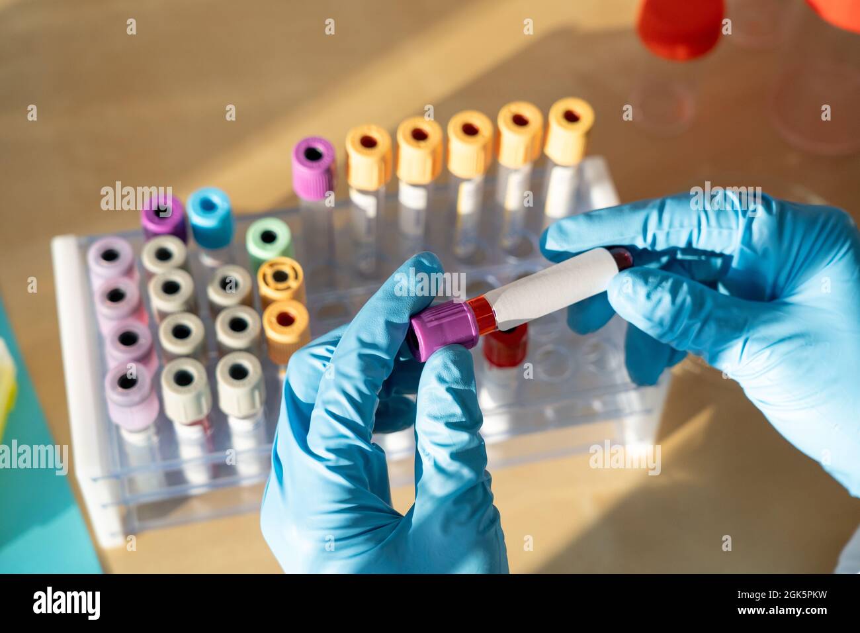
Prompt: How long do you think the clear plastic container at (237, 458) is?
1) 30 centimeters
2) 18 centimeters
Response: 2)

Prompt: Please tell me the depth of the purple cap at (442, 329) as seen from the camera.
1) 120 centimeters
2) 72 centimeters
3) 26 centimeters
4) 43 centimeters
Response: 4)

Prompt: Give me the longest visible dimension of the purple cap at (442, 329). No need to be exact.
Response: 2 centimeters

